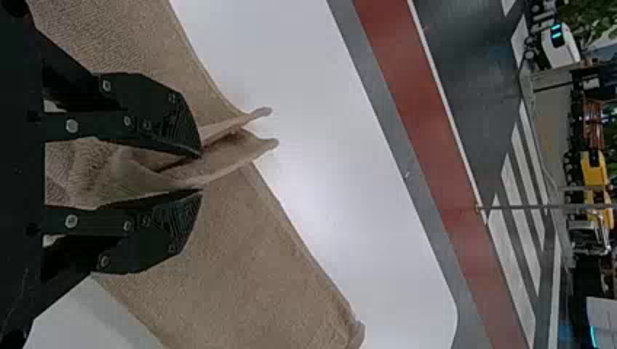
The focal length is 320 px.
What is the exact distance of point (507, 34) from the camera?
17.261ft

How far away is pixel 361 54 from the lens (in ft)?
7.248

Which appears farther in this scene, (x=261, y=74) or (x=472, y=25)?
(x=472, y=25)

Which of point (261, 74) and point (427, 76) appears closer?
point (261, 74)

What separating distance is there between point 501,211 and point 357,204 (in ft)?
13.511

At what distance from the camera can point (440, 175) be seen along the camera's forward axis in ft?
9.418

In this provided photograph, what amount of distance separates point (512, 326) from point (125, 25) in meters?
4.842

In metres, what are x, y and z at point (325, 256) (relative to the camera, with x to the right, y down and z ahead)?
(0.023, 0.114, 0.429)

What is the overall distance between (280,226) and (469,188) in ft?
11.118

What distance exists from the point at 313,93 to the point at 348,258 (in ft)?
0.792

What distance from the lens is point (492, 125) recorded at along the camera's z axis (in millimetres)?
4066

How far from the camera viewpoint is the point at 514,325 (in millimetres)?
3834

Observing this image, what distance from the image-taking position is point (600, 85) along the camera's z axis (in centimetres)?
1046.3

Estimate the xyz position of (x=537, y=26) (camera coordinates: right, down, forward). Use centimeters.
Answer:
(519.8, -332.8, 707.9)

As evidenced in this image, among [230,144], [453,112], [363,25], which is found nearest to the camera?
[230,144]

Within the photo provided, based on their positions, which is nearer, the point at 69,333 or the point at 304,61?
the point at 69,333

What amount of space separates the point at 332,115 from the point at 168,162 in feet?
0.840

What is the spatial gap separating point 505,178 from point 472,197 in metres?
1.282

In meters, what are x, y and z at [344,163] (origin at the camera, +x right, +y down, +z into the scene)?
(0.053, -0.014, 0.471)

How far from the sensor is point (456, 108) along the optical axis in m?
3.270

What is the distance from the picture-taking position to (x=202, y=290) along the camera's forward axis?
11.30 inches

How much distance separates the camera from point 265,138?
35.3cm

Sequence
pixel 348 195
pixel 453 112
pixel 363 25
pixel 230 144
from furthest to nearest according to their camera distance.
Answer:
pixel 453 112
pixel 363 25
pixel 348 195
pixel 230 144
